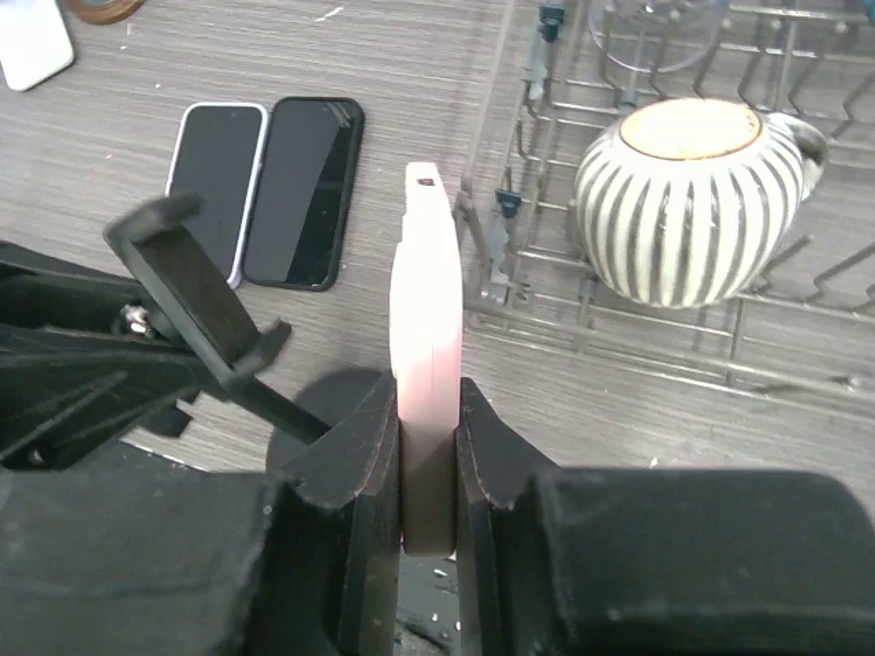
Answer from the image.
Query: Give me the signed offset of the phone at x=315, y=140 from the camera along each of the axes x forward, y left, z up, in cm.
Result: (40.1, 9.4, 14.1)
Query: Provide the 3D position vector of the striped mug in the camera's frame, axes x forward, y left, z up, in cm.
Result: (21.8, -10.4, 5.8)
